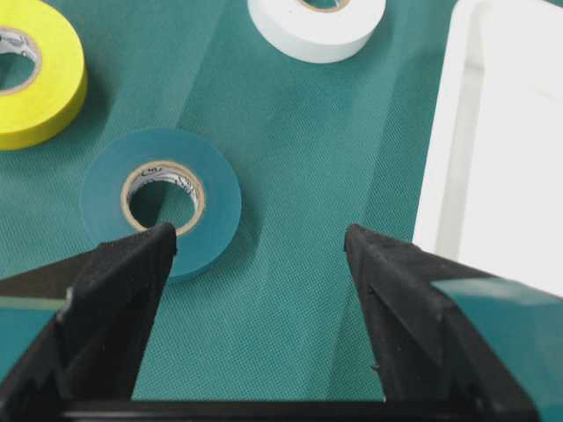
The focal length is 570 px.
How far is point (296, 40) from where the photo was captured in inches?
11.77

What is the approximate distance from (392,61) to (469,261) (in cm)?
12.3

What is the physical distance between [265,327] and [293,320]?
0.014 m

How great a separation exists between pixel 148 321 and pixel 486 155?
0.815ft

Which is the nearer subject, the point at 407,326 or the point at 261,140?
the point at 407,326

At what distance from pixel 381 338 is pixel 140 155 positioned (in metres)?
0.170

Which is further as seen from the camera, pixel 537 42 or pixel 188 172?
pixel 537 42

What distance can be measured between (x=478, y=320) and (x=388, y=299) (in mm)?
33

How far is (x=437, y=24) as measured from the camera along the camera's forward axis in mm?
348

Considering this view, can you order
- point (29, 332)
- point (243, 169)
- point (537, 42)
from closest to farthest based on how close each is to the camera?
point (29, 332)
point (243, 169)
point (537, 42)

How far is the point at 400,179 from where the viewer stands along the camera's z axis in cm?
30.8

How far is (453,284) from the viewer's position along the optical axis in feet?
0.330

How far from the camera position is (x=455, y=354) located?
0.085 m

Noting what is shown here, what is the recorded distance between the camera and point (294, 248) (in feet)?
0.928

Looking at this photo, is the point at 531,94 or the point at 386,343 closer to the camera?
the point at 386,343

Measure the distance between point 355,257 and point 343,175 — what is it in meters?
0.164

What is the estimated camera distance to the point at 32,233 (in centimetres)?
25.9

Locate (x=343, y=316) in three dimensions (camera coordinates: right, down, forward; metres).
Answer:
(0.032, 0.047, 0.277)

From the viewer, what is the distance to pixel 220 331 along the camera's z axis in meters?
0.262

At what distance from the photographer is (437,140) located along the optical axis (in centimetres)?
27.3

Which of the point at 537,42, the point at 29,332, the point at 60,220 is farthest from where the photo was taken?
the point at 537,42

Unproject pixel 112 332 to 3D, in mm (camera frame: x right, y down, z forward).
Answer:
(-36, 25, 125)

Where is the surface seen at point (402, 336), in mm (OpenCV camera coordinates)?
(27, 26, 125)
